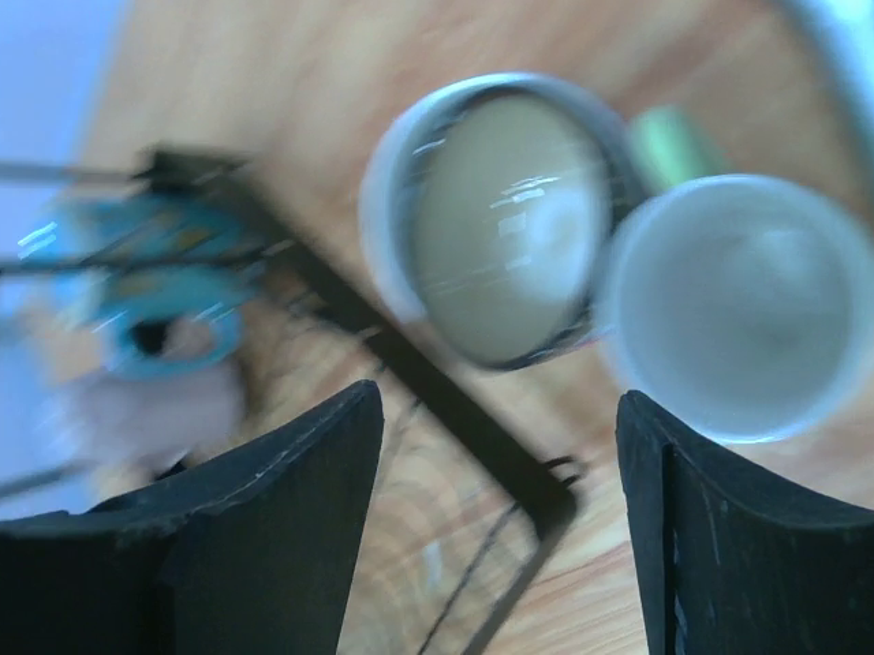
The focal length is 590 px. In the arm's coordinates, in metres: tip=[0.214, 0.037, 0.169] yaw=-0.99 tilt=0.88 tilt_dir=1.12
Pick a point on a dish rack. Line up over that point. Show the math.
Dish rack: pixel (471, 505)
Where the gripper would land: (686, 316)
Error right in the picture ~ -0.138 m
Error up in the picture ~ -0.136 m
Picture right, in the arm's axes = (cos(yaw), sin(yaw)) = (cos(-0.99), sin(-0.99)) = (0.549, -0.836)
Picture up, in the arm's axes = (-sin(yaw), cos(yaw)) = (0.836, 0.549)
Move = error right * picture right + error up * picture up = -0.138 * (0.549, -0.836) + (-0.136) * (0.836, 0.549) = (-0.189, 0.041) m
Target = tip + move = (0.214, 0.037) + (-0.189, 0.041) = (0.025, 0.078) m
Distance to move = sqrt((-0.189)**2 + 0.041**2) = 0.193 m
Lined up before the move (within 0.02 m)? 0.193 >= 0.02, so no
